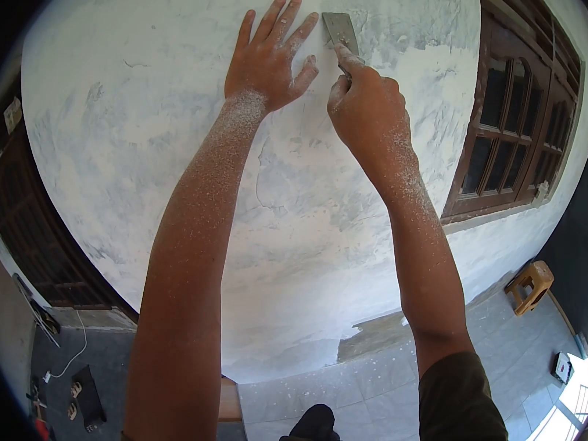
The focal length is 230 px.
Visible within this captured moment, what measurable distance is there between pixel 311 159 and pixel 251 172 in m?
0.097

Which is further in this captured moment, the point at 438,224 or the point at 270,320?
the point at 270,320

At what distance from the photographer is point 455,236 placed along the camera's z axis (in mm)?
563

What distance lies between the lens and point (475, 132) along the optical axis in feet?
1.269

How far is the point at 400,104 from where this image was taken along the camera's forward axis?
0.178 m

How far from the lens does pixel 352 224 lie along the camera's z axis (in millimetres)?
461

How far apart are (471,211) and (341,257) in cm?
47.5

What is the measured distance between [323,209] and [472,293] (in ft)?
4.509

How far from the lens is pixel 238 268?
48.4cm

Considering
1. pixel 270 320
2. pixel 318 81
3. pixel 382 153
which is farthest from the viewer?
pixel 270 320

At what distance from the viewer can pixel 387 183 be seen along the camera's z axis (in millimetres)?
176

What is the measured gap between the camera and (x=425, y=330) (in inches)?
8.58

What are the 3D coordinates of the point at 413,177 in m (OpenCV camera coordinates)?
(0.104, -0.039, 0.176)

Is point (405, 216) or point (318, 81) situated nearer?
point (405, 216)

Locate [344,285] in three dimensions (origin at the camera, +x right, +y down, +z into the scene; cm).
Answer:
(14.2, 18.2, 60.8)

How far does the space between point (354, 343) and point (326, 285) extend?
677mm

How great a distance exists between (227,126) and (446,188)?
48.2 cm

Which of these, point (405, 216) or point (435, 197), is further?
point (435, 197)

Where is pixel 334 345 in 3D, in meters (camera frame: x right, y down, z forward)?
(0.189, 0.626, 0.988)

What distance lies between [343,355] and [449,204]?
42.59 inches

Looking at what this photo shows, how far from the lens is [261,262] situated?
19.15 inches

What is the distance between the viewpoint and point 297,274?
1.760 ft

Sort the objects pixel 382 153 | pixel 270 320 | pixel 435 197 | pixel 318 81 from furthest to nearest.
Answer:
pixel 270 320 → pixel 435 197 → pixel 318 81 → pixel 382 153
